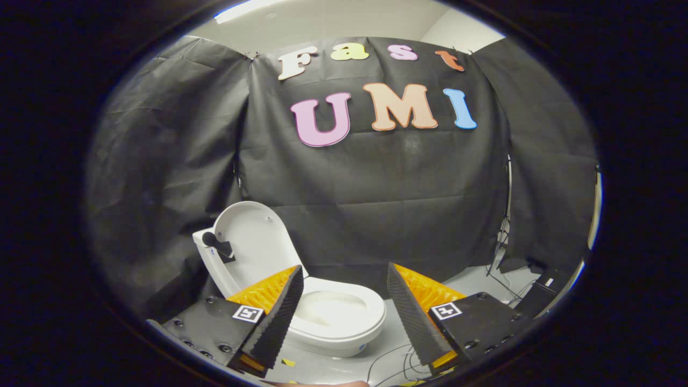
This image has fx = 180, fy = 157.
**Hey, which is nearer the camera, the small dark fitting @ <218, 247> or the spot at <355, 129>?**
That would be the small dark fitting @ <218, 247>.

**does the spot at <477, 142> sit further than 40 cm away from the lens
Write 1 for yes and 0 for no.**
1

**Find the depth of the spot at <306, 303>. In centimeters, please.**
Estimated at 53.0 cm.

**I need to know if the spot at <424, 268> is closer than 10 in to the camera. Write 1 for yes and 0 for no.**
0

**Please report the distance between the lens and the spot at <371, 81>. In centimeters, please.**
It's 69.9 cm away.

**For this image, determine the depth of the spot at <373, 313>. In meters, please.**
Depth: 0.374 m.

